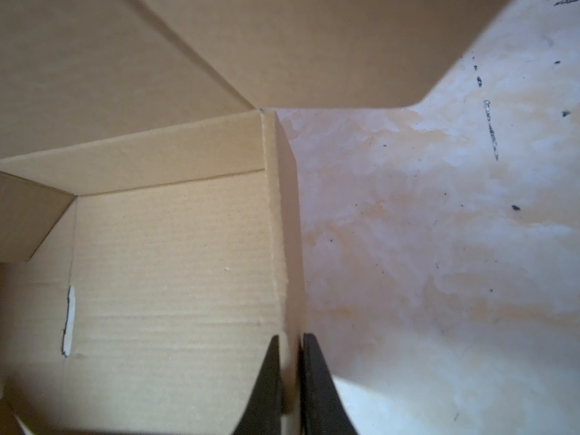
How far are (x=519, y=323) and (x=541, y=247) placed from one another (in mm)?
41

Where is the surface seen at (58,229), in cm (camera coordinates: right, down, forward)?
(-15.7, 0.7, 16.5)

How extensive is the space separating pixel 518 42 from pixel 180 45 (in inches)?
8.92

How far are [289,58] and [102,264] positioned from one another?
17.2cm

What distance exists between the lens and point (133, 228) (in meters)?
0.154

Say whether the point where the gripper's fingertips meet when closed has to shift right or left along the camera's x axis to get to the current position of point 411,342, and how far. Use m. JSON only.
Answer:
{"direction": "right", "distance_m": 0.076}

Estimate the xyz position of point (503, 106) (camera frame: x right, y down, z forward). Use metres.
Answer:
(0.140, -0.069, 0.158)

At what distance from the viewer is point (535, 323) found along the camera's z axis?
12.7 centimetres

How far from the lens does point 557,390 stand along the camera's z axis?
0.389 ft

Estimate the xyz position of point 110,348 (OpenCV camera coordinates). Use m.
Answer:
(-0.109, 0.074, 0.149)

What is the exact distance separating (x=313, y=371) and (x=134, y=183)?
0.449ft

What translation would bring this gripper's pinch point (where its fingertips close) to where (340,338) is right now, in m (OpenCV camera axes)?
(0.036, 0.030, 0.076)

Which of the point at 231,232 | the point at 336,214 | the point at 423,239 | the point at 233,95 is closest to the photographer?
the point at 233,95

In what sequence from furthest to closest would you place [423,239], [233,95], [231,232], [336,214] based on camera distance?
1. [336,214]
2. [423,239]
3. [231,232]
4. [233,95]

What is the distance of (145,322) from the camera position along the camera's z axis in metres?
0.145

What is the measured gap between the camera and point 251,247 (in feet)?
0.441

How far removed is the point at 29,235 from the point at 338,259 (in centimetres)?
20.8

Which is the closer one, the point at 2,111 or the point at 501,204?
the point at 2,111

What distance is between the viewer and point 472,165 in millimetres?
159

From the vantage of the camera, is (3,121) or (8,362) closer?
(3,121)

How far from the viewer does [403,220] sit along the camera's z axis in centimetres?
17.1

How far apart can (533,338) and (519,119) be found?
0.121m

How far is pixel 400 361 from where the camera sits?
0.497 feet

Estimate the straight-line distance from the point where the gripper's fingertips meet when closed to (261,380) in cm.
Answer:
2.8

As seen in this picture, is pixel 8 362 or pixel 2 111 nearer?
pixel 2 111

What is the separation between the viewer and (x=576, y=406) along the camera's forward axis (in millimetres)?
115

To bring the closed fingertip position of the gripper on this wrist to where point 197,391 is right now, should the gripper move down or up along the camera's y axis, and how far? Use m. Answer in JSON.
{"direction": "down", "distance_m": 0.039}
